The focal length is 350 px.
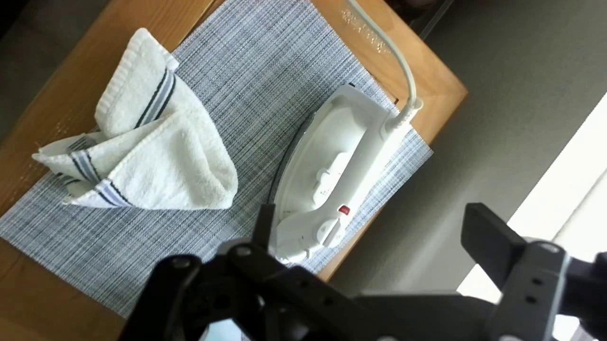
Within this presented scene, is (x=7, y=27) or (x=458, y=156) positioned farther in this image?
(x=7, y=27)

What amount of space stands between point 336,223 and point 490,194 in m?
0.222

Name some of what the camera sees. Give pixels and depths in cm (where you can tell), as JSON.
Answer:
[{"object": "iron", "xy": [362, 168], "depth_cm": 33.6}, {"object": "white cloth", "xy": [171, 160], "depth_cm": 37.1}, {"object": "white cord", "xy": [411, 85]}]

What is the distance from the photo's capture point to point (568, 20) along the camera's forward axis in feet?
1.637

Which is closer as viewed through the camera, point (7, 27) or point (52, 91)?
point (52, 91)

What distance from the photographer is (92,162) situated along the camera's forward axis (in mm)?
347

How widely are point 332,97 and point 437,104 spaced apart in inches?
6.53

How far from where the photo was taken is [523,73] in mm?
512

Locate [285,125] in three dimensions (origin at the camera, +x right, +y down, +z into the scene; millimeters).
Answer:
(-26, -61, 440)

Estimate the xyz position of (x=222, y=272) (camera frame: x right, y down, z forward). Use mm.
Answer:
(-27, 32, 112)

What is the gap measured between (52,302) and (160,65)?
0.316 m

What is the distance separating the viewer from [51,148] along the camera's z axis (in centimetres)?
37.6

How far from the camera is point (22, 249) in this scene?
39.5 cm

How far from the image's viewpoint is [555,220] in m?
0.420

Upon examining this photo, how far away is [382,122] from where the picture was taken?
332 millimetres

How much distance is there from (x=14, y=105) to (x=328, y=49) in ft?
3.227

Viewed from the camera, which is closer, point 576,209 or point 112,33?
point 112,33

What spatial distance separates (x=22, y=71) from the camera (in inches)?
37.42
